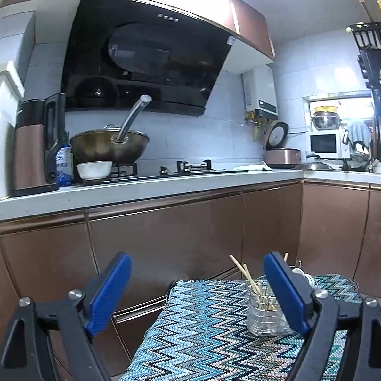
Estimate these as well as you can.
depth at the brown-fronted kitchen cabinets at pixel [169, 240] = 58 centimeters
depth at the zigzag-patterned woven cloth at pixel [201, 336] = 36 centimeters
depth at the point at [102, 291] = 8 centimeters
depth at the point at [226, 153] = 147 centimeters
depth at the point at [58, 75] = 76 centimeters
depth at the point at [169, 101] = 108 centimeters
